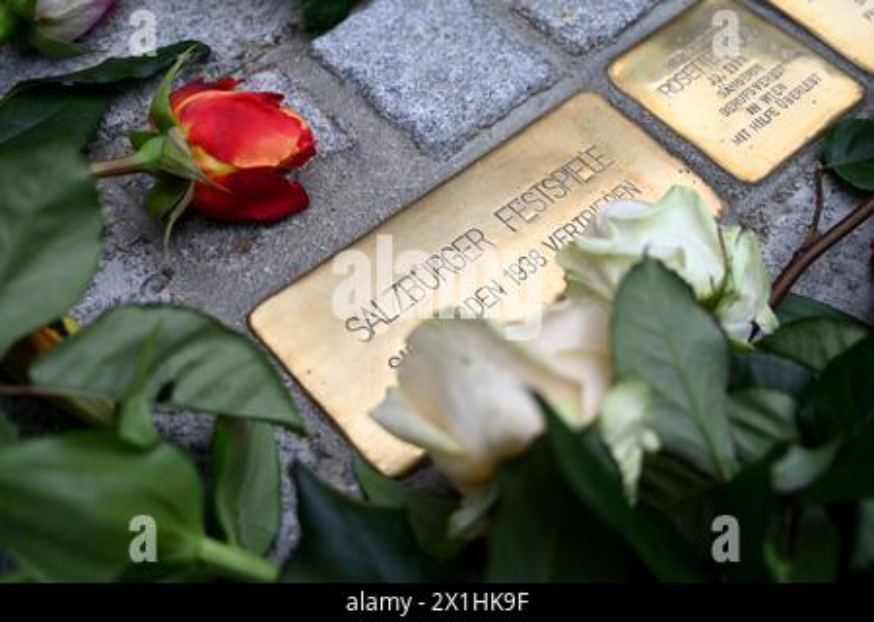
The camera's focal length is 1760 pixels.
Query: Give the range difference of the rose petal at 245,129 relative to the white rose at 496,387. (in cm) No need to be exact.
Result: 19
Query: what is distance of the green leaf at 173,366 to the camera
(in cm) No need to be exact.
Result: 68
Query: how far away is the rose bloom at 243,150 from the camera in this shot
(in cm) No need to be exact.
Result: 82
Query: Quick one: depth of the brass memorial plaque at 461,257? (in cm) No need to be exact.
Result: 87
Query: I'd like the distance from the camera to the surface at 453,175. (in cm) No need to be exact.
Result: 90
